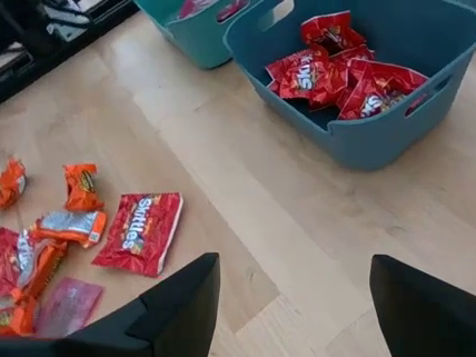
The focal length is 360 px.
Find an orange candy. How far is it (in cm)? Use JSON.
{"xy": [79, 172], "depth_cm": 39.2}
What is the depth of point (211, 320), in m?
0.094
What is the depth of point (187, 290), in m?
0.077
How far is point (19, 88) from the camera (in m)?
0.586
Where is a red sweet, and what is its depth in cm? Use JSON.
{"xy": [326, 31], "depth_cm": 36.2}
